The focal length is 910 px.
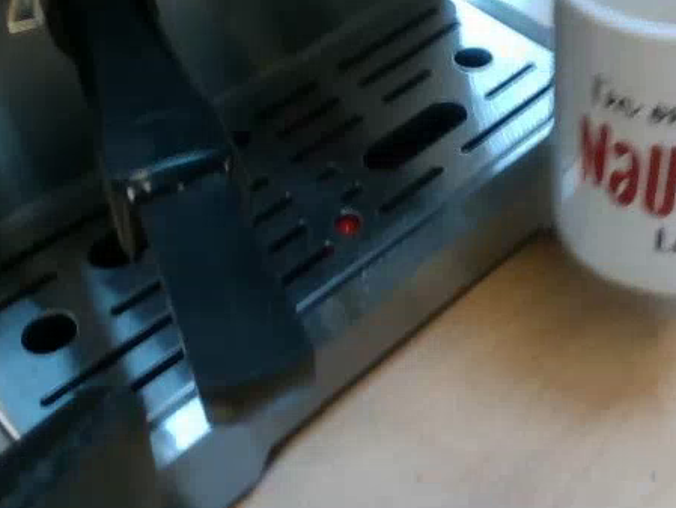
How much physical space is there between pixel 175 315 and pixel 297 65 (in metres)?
0.277

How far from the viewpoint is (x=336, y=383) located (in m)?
0.347

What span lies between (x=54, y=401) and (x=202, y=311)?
17.2cm

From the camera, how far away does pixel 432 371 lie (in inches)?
14.84

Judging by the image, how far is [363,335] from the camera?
1.128 feet

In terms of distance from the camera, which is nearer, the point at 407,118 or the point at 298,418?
the point at 298,418

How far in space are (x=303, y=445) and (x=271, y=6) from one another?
18.5 cm

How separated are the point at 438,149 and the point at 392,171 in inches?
0.91

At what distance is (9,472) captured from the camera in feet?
0.308

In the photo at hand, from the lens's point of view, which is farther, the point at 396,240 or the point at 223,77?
the point at 223,77

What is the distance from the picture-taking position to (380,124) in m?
0.396

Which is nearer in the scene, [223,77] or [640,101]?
[640,101]

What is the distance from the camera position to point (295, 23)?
411 millimetres

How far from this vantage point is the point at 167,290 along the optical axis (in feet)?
0.542

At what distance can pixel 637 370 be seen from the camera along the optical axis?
372 mm

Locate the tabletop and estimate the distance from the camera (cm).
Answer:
(514, 398), 36.7 cm

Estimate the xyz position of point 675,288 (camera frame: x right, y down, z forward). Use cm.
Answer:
(11.1, 1.1, 29.5)

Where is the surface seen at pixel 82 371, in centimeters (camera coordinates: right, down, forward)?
(-8.7, 4.0, 32.1)
